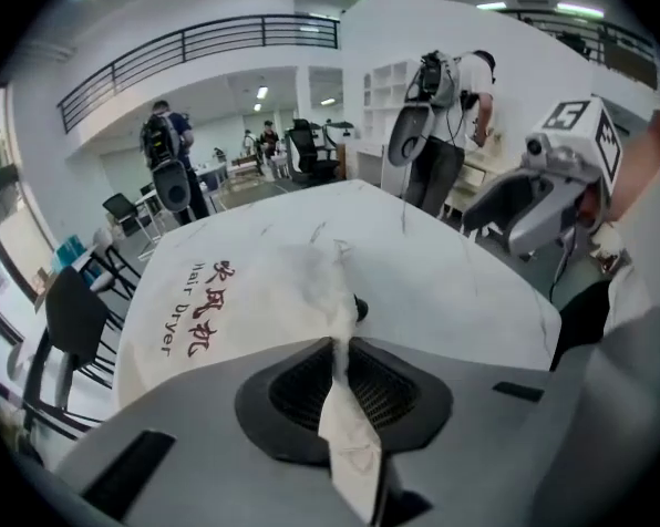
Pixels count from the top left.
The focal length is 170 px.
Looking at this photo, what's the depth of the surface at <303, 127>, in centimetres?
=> 218.6 cm
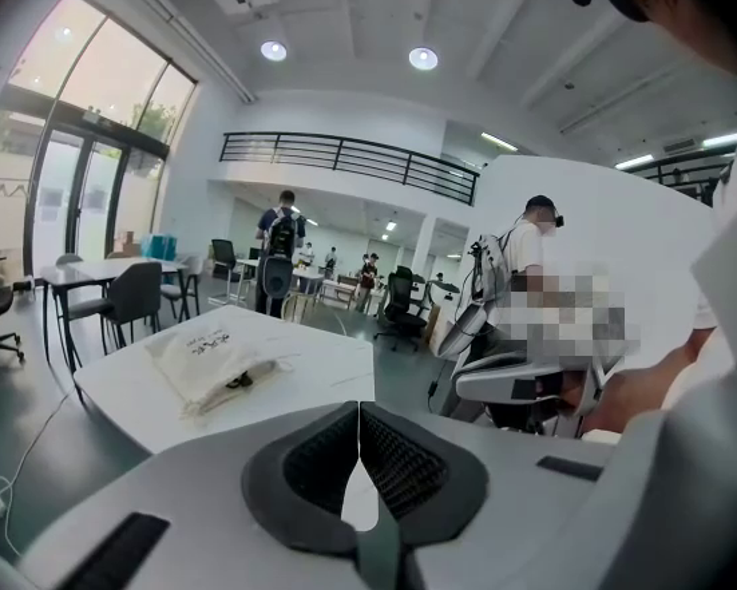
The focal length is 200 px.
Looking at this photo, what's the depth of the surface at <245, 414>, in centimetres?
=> 33.6 cm
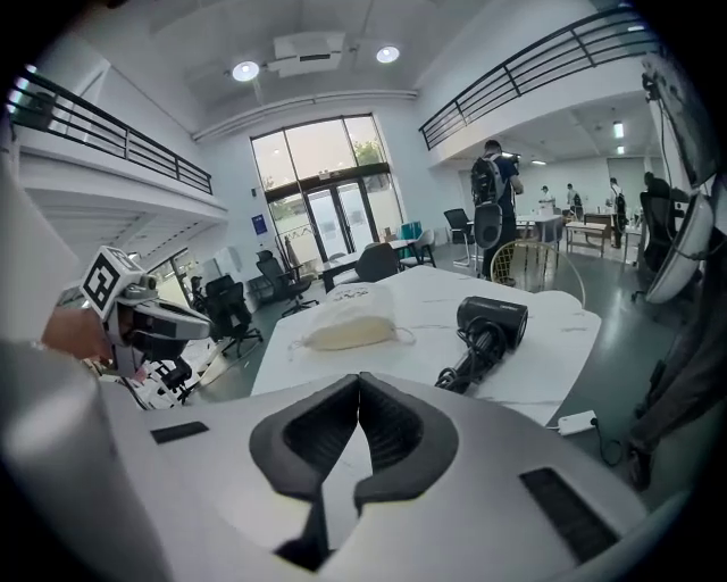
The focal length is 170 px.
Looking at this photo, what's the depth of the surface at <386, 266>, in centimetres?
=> 170.7 cm
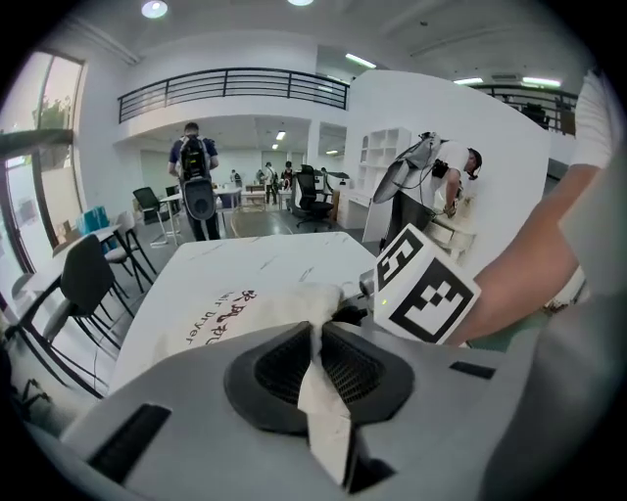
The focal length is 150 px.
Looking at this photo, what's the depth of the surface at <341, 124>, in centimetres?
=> 318.8 cm
